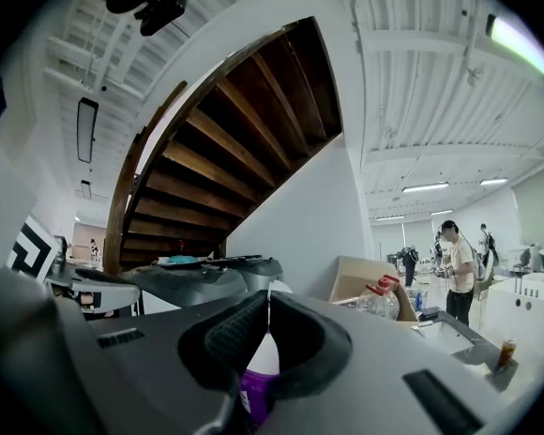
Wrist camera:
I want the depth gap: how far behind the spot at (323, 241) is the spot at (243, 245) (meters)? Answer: Approximately 0.39 m
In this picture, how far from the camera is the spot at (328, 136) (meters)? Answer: Approximately 1.46 m
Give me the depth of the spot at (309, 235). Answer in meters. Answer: Approximately 1.45 m
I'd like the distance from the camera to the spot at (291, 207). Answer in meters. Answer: Approximately 1.59 m
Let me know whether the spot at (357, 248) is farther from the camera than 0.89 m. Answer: Yes
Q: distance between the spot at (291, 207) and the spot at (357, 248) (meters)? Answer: Approximately 0.83 m
